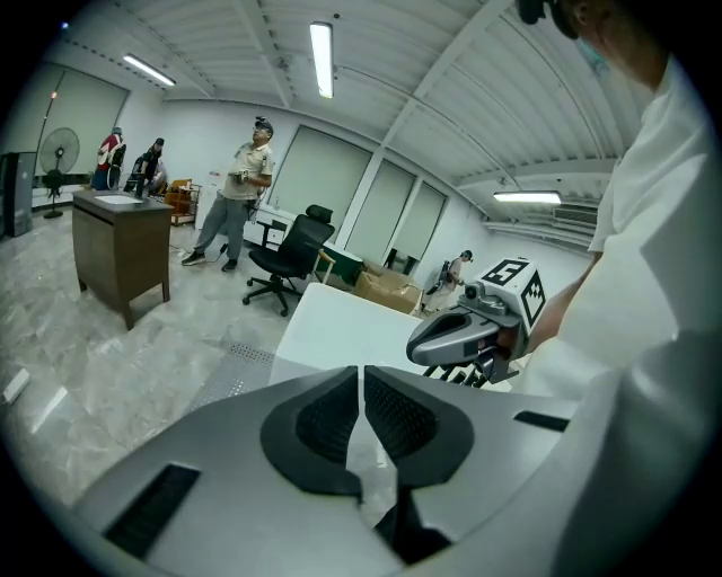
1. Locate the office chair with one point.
(287,255)
